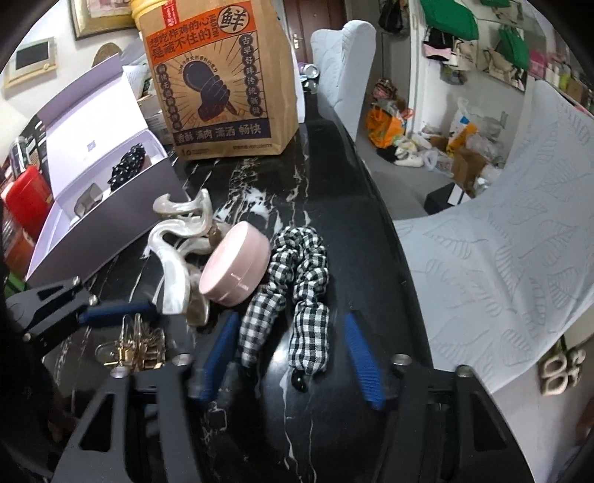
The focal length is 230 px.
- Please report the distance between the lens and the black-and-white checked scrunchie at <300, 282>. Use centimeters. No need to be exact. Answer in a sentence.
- The range from the camera to the black-and-white checked scrunchie at <300, 282> is 12 centimeters.
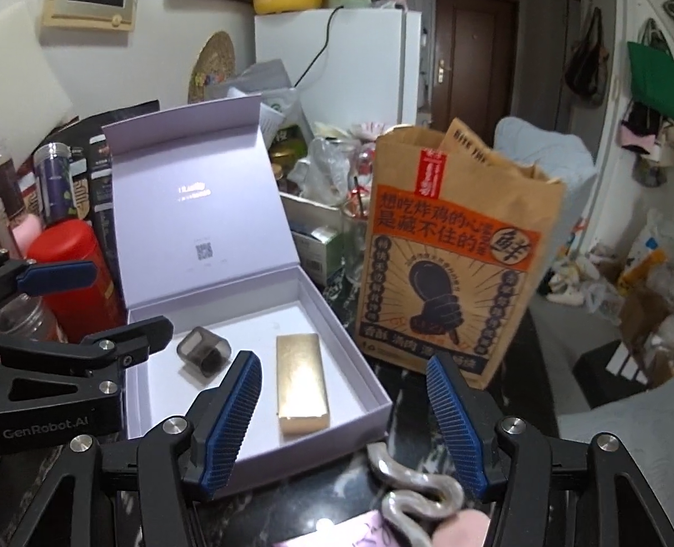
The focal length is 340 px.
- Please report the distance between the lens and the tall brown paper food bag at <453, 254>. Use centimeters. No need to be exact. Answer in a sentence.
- The range from the camera to the tall brown paper food bag at <453, 254> is 27 centimeters.
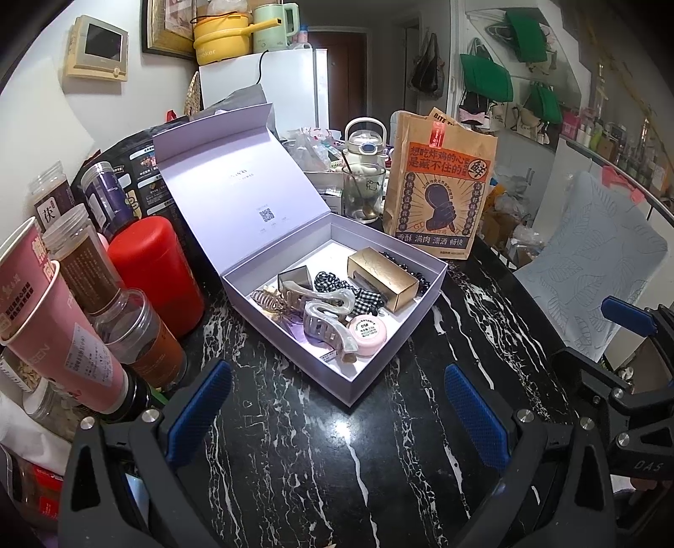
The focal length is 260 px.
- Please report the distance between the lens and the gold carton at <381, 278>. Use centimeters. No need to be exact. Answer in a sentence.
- The range from the camera to the gold carton at <381, 278> is 34 centimeters.
